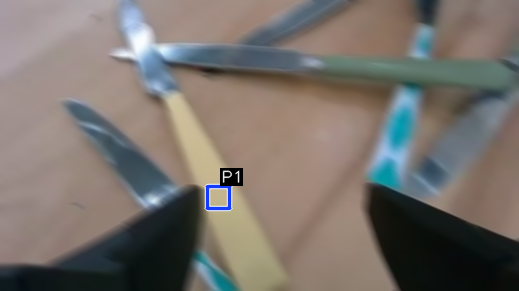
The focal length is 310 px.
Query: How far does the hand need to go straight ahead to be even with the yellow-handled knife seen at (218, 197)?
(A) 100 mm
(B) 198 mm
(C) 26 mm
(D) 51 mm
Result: (C)
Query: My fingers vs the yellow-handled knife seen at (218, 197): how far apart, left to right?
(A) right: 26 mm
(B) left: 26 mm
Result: (B)
